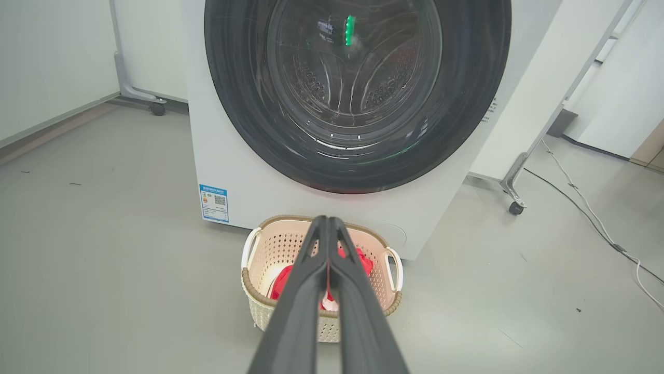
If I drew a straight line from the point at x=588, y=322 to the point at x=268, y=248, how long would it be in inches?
36.7 inches
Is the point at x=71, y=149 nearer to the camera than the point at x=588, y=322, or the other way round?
The point at x=588, y=322
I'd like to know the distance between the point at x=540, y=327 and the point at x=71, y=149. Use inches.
61.6 inches
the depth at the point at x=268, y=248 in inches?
22.9 inches
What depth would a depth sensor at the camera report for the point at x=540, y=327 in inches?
25.9 inches
